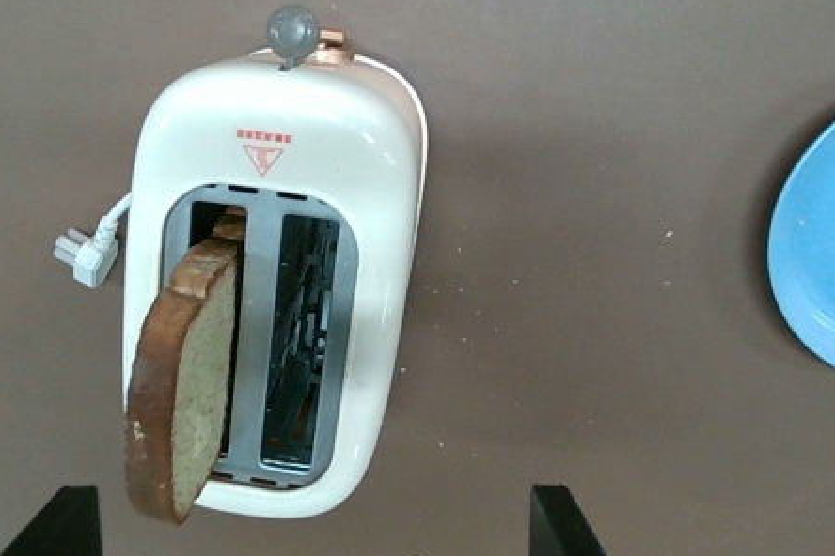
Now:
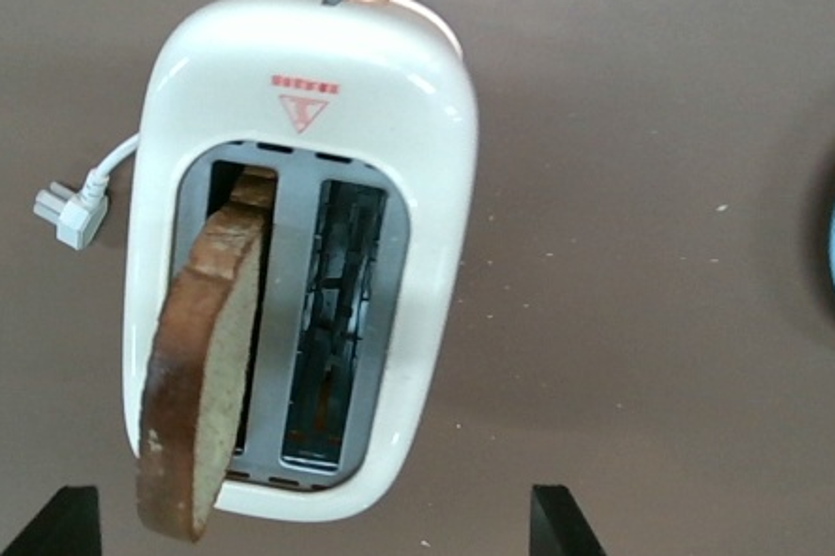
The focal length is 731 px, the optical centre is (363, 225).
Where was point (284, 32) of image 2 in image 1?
[246, 94]
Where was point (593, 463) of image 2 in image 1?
[569, 477]
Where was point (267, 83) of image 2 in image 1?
[234, 136]
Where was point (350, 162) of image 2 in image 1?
[306, 199]
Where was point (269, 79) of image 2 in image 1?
[235, 133]
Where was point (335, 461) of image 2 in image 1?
[308, 462]
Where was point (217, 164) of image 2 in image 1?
[196, 204]
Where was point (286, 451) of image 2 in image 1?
[265, 454]
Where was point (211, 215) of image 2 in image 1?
[192, 247]
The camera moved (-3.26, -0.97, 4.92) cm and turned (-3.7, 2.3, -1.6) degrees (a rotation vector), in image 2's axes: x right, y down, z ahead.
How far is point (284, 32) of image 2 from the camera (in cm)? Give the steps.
Match in image 1: (246, 94)
Lens distortion: small
With the camera's turn undone = (246, 94) rotated by (3.7, -2.3, 1.6) degrees = (218, 40)
Shift in x = 218 - 284 = -66 px
Pixels from centre = 218 - 363 = -145 px
Depth = (focal length * move right - pixels from centre * move ahead) / shift = (731 * (-3.26) - (-145) * 4.92) / (-66) = (-2383.06 - (-713.4)) / (-66) = -1669.66 / (-66) = 25.3 cm
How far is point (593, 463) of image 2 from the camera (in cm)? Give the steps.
Match in image 1: (569, 477)
Lens distortion: small
With the camera's turn undone = (569, 477) rotated by (3.7, -2.3, 1.6) degrees = (528, 428)
Shift in x = 528 - 593 = -65 px
Pixels from centre = 528 - 363 = 165 px
Depth = (focal length * move right - pixels from centre * move ahead) / shift = (731 * (-3.26) - 165 * 4.92) / (-65) = (-2383.06 - 811.8) / (-65) = -3194.86 / (-65) = 49.2 cm
